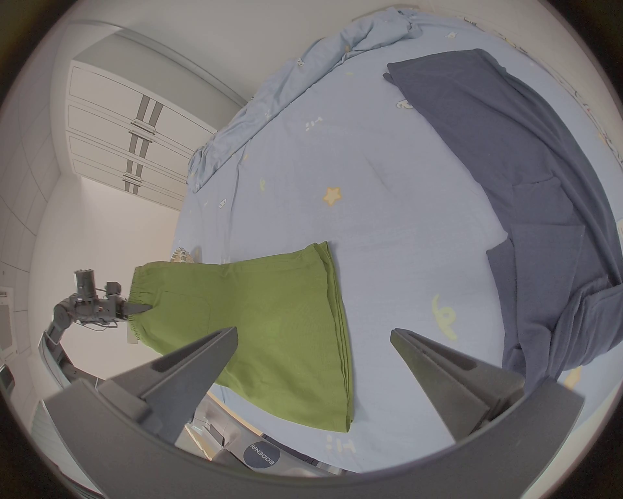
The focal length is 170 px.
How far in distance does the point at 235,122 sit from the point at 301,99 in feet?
1.195

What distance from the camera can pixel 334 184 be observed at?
0.907 ft

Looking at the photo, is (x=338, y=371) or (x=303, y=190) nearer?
(x=338, y=371)

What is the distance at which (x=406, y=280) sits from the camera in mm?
180

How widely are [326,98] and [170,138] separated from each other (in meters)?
1.423

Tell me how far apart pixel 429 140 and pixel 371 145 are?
9.5 cm

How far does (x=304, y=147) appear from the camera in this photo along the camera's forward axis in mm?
354

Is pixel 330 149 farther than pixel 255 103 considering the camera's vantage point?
No

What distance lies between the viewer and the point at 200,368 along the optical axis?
0.178 ft

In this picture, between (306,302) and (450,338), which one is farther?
(306,302)

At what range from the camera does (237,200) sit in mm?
481

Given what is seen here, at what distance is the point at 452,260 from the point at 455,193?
84 millimetres

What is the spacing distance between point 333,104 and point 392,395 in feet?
1.868

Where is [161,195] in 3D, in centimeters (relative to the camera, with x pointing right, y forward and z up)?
(-186.3, 161.9, 67.3)

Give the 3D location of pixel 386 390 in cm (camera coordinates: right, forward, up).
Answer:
(9.1, 15.5, -16.8)

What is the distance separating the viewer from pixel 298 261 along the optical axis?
0.272 m

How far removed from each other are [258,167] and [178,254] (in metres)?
0.509

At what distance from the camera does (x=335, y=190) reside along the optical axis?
272 millimetres

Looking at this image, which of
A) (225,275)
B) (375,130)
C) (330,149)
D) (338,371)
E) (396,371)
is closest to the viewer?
(396,371)

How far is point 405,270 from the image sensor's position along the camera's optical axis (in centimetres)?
18.3

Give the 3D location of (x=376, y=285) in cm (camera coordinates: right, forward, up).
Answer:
(8.2, 19.9, -4.4)

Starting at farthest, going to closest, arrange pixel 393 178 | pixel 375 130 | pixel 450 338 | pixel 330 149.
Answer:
pixel 330 149 > pixel 375 130 > pixel 393 178 > pixel 450 338

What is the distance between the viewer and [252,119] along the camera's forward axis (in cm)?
56.0
